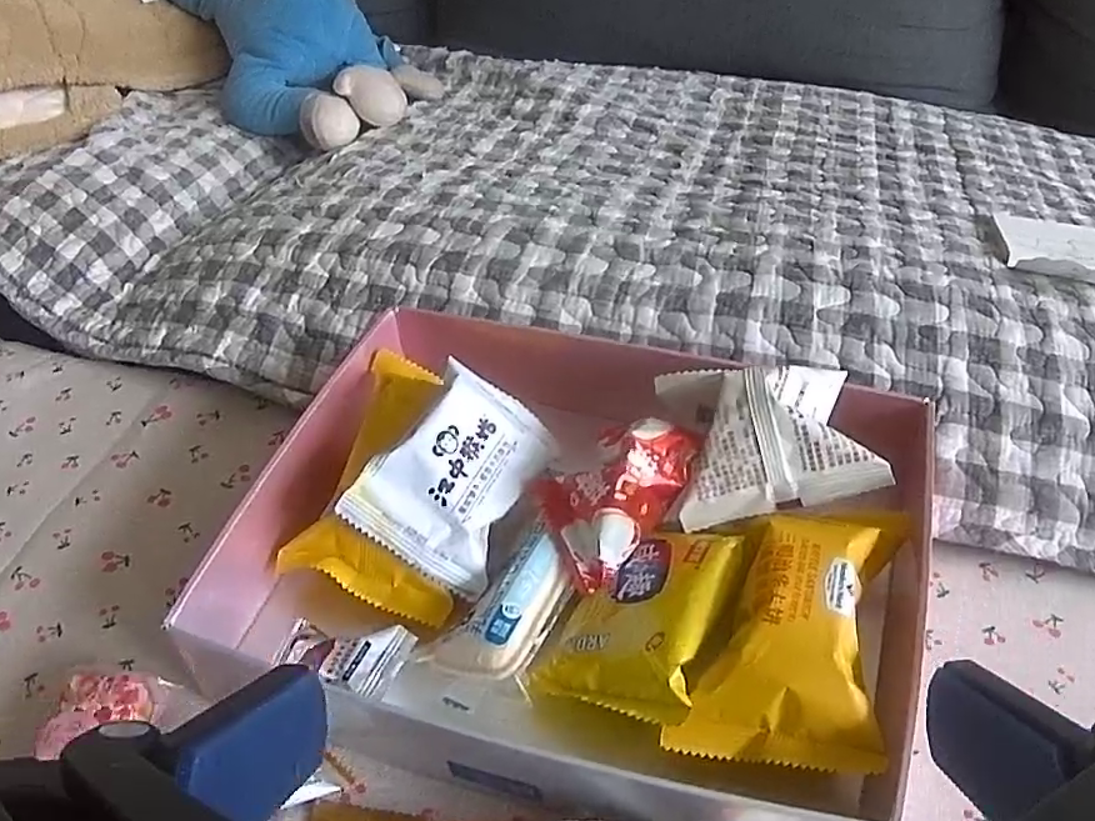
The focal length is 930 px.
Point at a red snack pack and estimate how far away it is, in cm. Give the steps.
Position in the image: (603, 510)
Edge pixels: (560, 547), (668, 422)
Apparent span = √((668 - 560)² + (547 - 422)²) = 165 px
Real span ≈ 6.1 cm
Distance from the camera = focal length × real span / apparent span = 930 × 6.1 / 165 = 34.4 cm
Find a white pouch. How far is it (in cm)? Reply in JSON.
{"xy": [429, 499], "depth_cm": 33.9}
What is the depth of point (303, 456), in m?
0.368
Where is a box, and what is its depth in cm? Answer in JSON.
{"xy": [769, 820], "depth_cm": 25.8}
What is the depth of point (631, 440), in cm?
34.0
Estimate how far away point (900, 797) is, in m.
0.255
